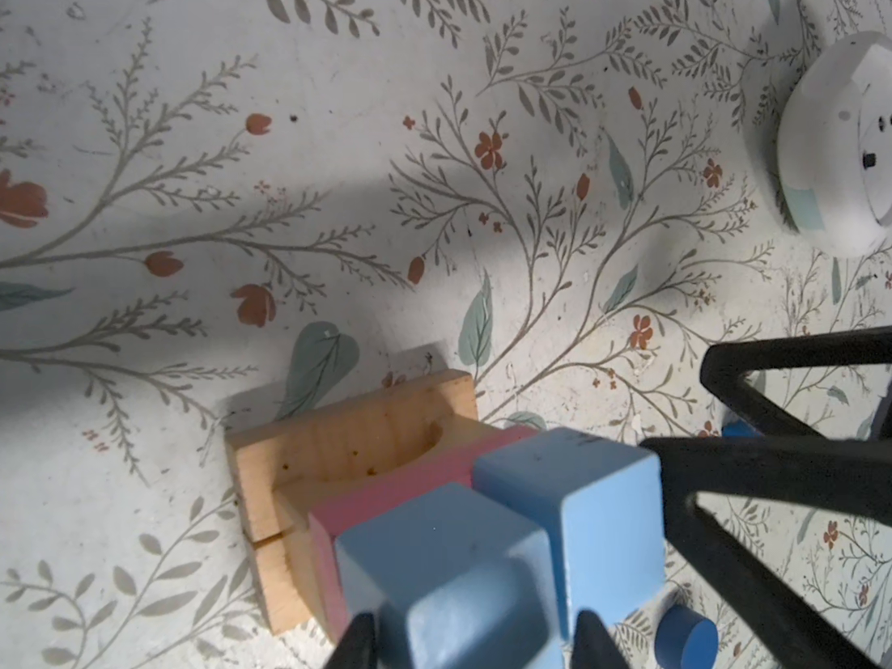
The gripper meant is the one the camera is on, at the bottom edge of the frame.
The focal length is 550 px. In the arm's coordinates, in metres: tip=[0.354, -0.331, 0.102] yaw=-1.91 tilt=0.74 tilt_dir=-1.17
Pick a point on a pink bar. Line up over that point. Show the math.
Pink bar: pixel (372, 499)
Where the gripper would land: (469, 648)
Error right in the picture ≈ -0.004 m
Error up in the picture ≈ 0.018 m
Picture right, in the arm's axes = (cos(yaw), sin(yaw)) = (cos(-1.91), sin(-1.91)) = (-0.333, -0.943)
Picture up, in the arm's axes = (-sin(yaw), cos(yaw)) = (0.943, -0.333)
Move = error right · picture right + error up · picture up = -0.004 · (-0.333, -0.943) + 0.018 · (0.943, -0.333) = (0.018, -0.002) m
Goal = tip + move = (0.354, -0.331) + (0.018, -0.002) = (0.372, -0.333) m
Length of the move = √(0.018² + (-0.002)²) = 0.018 m
Lined up to begin with (within 0.02 m)? 0.018 < 0.02, so yes
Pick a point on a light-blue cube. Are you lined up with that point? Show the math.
Light-blue cube: pixel (583, 482)
Where the gripper would land: (469, 648)
Error right in the picture ≈ 0.025 m
Error up in the picture ≈ 0.024 m
Picture right, in the arm's axes = (cos(yaw), sin(yaw)) = (cos(-1.91), sin(-1.91)) = (-0.333, -0.943)
Picture up, in the arm's axes = (-sin(yaw), cos(yaw)) = (0.943, -0.333)
Move = error right · picture right + error up · picture up = 0.025 · (-0.333, -0.943) + 0.024 · (0.943, -0.333) = (0.014, -0.032) m
Goal = tip + move = (0.354, -0.331) + (0.014, -0.032) = (0.368, -0.363) m
Length of the move = √(0.014² + (-0.032)²) = 0.035 m
Lined up (within 0.02 m)? 0.035 ≥ 0.02, so no
